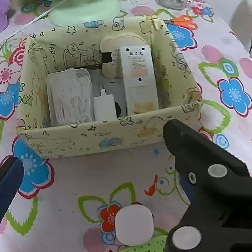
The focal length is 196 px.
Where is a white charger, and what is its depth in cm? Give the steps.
Position in the image: (104, 106)
Edges: (93, 106), (115, 104)
Size in the image = √((115 − 93)² + (106 − 104)²) = 22 px
Real size ≈ 2.7 cm
Depth = focal length × real size / size in the image = 196 × 2.7 / 22 = 24.1 cm
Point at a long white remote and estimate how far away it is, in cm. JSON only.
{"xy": [138, 79], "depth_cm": 25.8}
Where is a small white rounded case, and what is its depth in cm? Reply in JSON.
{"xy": [134, 225], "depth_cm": 20.1}
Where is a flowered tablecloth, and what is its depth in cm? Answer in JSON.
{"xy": [66, 187], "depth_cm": 24.3}
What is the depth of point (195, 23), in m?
0.400
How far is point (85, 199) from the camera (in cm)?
23.4
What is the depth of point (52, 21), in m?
0.412
